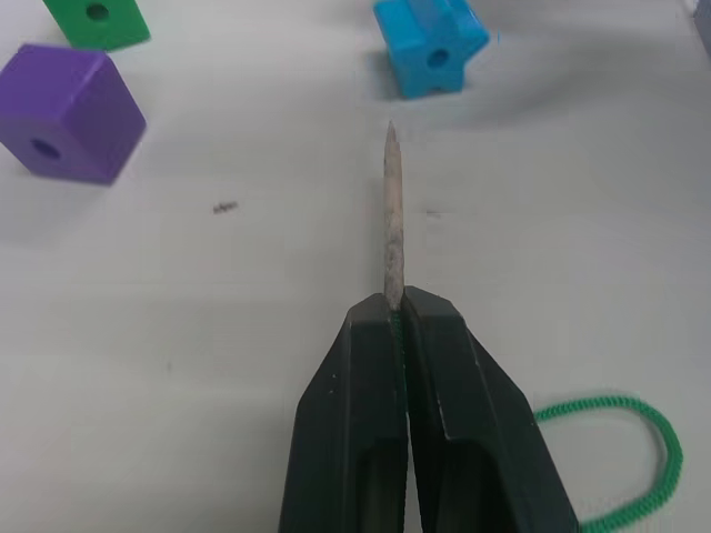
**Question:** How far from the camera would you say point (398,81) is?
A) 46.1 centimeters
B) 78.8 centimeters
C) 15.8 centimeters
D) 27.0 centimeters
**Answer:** C

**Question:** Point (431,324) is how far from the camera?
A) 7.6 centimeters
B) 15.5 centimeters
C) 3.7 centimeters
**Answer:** A

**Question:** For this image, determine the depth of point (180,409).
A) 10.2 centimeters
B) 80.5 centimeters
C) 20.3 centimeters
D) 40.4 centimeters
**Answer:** A

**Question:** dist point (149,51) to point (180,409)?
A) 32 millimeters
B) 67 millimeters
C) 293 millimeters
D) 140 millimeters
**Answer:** D

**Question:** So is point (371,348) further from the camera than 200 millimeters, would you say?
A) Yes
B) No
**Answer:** B

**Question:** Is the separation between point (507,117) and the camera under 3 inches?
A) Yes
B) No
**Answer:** B

